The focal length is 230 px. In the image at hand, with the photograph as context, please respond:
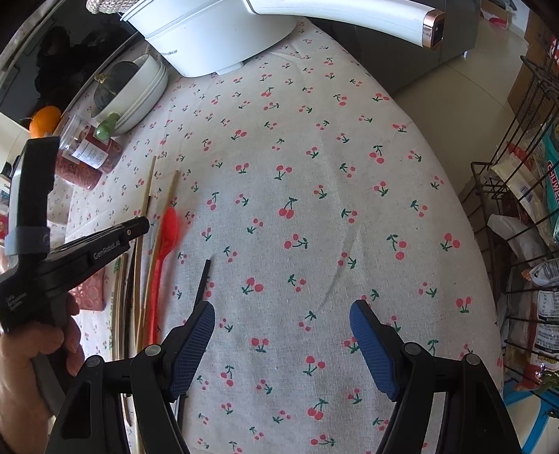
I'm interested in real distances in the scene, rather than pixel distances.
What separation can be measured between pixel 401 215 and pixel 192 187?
19.6 cm

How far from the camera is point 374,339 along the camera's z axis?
0.080 metres

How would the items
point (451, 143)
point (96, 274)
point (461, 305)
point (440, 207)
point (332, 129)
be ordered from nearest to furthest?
1. point (461, 305)
2. point (440, 207)
3. point (332, 129)
4. point (96, 274)
5. point (451, 143)

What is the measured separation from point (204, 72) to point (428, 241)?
0.347m

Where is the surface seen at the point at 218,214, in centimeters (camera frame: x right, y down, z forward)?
(-5.4, -1.1, 20.0)

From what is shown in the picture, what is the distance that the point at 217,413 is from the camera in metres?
0.142

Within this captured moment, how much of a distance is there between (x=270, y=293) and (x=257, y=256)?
0.030 metres

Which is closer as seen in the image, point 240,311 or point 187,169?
point 240,311

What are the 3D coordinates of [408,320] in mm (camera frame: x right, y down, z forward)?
(85, 60, 123)

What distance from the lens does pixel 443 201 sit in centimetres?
13.8

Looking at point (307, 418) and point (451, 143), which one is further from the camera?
point (451, 143)

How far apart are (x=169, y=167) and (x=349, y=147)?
0.663ft

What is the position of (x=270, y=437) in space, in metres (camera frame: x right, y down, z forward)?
(-0.008, 0.164, 0.122)

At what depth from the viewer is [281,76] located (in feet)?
0.775

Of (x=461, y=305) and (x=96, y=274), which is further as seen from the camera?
(x=96, y=274)

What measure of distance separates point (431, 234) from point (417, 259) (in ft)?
0.071

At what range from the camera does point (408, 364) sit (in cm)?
6.2

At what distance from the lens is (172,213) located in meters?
0.220

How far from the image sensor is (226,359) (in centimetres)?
15.6

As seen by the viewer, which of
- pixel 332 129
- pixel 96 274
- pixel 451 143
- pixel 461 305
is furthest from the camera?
pixel 451 143

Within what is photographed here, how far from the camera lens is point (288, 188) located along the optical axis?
185mm

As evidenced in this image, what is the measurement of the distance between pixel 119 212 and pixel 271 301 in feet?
0.828

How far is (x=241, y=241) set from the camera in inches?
7.26
